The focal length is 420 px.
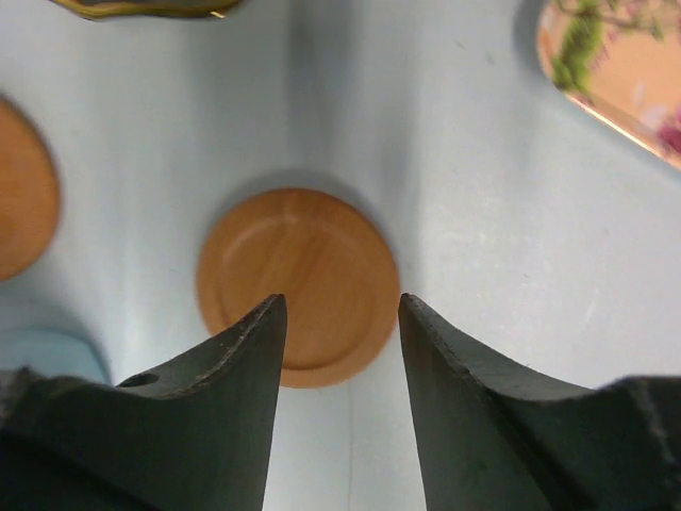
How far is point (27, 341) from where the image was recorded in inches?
6.96

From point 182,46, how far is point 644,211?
0.193 m

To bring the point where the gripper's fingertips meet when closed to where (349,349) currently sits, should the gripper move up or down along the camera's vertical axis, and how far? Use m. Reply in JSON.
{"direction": "down", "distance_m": 0.023}

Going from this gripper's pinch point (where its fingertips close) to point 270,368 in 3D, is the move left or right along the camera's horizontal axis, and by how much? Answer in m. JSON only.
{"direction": "left", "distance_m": 0.020}

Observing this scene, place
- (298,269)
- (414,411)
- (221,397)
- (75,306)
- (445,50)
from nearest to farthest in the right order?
1. (221,397)
2. (414,411)
3. (445,50)
4. (298,269)
5. (75,306)

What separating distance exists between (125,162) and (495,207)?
0.516 ft

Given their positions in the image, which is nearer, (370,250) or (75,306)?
(370,250)

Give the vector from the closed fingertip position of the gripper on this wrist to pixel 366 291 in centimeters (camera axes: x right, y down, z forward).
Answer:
(1.0, -0.3, 2.6)

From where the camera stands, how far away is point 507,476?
0.194ft

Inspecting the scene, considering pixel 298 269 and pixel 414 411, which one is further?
pixel 298 269

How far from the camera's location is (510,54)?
153 millimetres

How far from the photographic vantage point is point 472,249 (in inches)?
6.74

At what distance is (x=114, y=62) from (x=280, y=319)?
0.426 feet

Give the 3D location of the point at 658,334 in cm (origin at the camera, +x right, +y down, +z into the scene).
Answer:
(13.0, 3.2, 17.1)

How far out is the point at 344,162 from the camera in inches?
6.64

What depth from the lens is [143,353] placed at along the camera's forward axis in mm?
201

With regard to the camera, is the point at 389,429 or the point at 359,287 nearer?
the point at 359,287

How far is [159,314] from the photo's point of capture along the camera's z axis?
19.5cm

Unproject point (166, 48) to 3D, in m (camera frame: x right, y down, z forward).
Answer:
(-0.072, -0.084, 0.166)

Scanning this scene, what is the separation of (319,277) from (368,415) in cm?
7.2

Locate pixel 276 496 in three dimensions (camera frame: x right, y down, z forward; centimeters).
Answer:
(-3.6, 12.2, 21.2)

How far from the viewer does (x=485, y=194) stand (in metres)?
0.165

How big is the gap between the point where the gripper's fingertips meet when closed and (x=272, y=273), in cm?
4.2

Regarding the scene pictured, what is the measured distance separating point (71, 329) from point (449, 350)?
192 millimetres

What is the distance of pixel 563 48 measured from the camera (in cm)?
14.7

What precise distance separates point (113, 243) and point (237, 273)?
0.203 feet

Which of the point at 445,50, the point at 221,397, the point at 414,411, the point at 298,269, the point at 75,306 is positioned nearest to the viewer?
the point at 221,397
